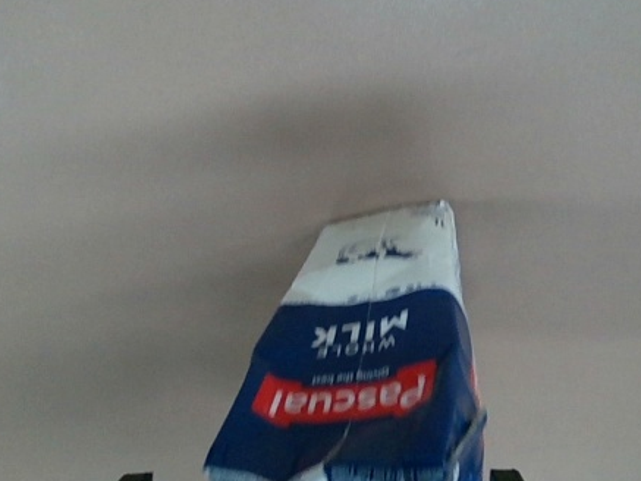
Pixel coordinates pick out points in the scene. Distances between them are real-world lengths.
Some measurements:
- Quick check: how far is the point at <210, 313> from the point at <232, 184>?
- The actual distance between the point at <210, 313> and the point at <232, 184> is close to 8.6 cm.
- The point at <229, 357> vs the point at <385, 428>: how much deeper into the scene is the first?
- Seen from the camera, the point at <229, 357> lies further off than the point at <385, 428> by about 21.9 cm.
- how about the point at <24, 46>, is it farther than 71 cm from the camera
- no
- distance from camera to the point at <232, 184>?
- The distance from the camera to the point at <232, 184> comes out to 32.5 cm.
